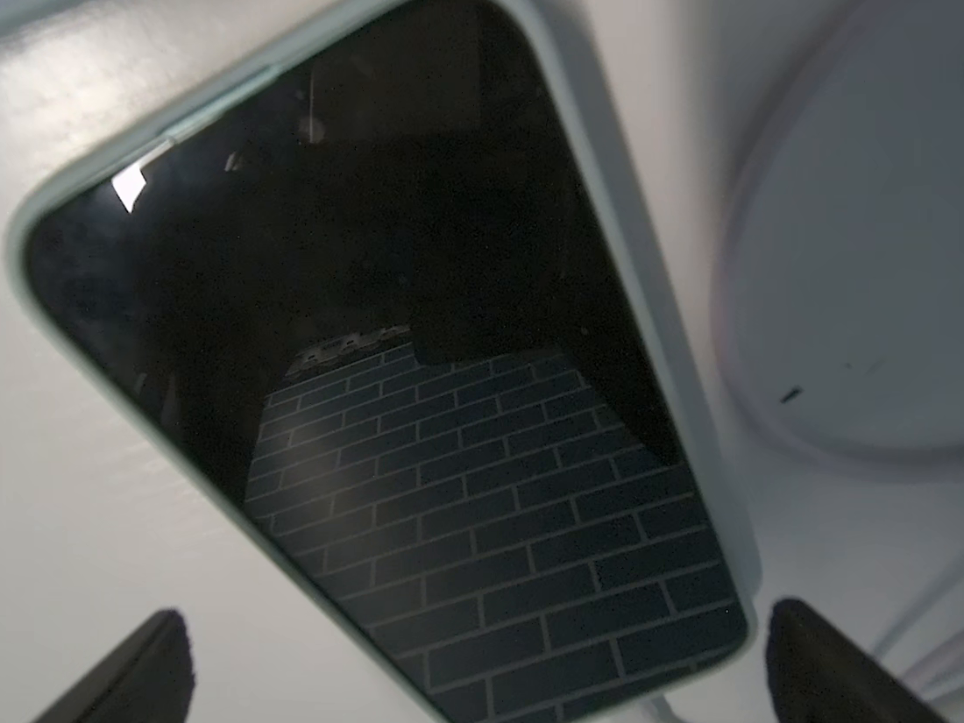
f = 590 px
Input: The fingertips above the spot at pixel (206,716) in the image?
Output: yes
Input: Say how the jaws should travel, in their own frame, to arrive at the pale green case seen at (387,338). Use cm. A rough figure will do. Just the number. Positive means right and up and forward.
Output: (-1, +4, +2)
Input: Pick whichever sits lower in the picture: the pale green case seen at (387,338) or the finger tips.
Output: the finger tips
